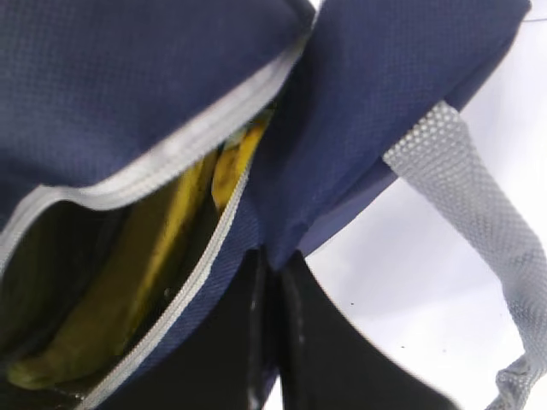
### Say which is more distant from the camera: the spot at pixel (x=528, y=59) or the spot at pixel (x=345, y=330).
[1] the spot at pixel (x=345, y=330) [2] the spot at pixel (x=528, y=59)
2

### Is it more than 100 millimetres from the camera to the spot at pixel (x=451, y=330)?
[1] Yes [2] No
1

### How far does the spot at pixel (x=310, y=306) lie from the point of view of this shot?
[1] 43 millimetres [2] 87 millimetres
2

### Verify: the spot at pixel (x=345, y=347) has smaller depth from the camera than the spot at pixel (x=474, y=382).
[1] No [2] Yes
2

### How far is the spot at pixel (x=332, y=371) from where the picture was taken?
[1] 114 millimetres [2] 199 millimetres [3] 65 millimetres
3

